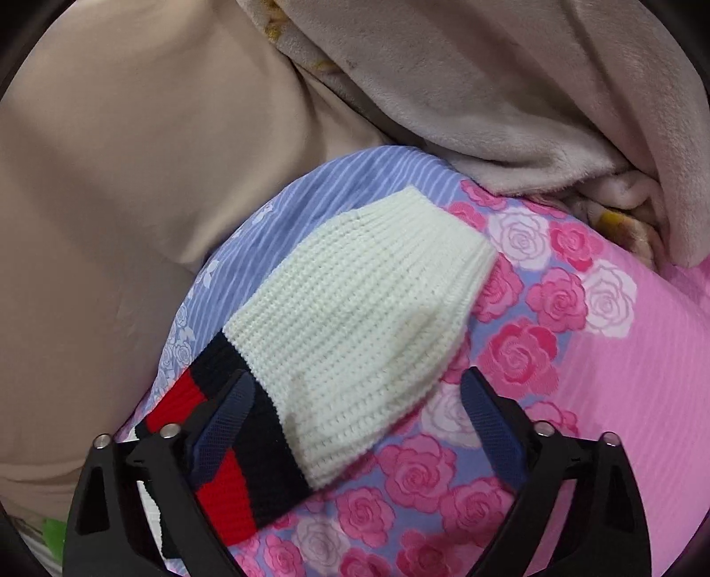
Input: Compare the depth of the grey plush blanket located at 533,102 and point 131,246; which is closer to the camera? Tell me briefly.
Output: It's the grey plush blanket located at 533,102.
Input: How far away from the viewer does point 303,279 sit? Use centimetres. Tell me briefly.
Output: Roughly 11.5 cm.
Input: What's the 3D distance point 131,246 to the grey plush blanket located at 533,102? Use centimetres. Tell me briefly.
Output: Estimated: 28.1 cm.
Input: How much distance lies between point 303,279 and point 185,140, point to point? Use centimetres. Tell me briefly.
Output: Around 17.2 cm.
Input: For this image, determine the depth of point 295,295. Use centimetres. Tell me briefly.
Output: Looks like 11.5 cm.
Input: Estimate the camera's range to point 353,313. Use centimetres. Tell me briefly.
Output: About 10.5 cm from the camera.
Input: Kindly provide the distance between point 295,295 and point 382,436. Use centimetres. Tell me briefly.
Output: Approximately 6.7 cm.
